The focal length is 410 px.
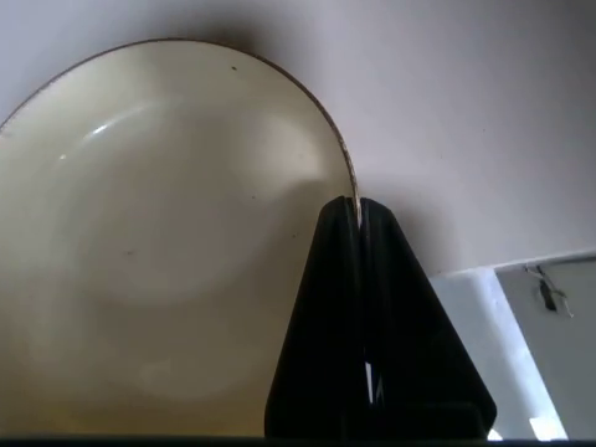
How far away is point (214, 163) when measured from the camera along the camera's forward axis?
0.166 m

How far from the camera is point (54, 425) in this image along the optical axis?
5.58 inches

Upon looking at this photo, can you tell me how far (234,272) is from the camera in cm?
16.3

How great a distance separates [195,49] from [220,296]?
9.2 centimetres

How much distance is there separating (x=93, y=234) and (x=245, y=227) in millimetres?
62

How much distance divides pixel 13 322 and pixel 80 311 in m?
0.022

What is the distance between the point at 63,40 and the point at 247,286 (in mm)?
145

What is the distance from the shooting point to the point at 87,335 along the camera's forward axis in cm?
16.2

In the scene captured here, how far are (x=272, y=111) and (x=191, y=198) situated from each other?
0.049 metres

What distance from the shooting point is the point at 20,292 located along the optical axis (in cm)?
16.1

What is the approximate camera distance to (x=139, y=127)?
16.7 cm

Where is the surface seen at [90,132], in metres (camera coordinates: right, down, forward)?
(-0.083, -0.037, 0.167)

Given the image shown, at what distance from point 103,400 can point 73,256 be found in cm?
5.7

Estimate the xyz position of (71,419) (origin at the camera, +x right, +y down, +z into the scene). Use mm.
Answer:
(-78, 68, 145)

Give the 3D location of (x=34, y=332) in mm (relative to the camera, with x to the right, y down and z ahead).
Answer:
(-100, 41, 159)

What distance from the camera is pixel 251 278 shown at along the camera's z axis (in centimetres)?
16.1

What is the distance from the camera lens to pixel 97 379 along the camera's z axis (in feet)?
0.512

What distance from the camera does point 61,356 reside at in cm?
15.8
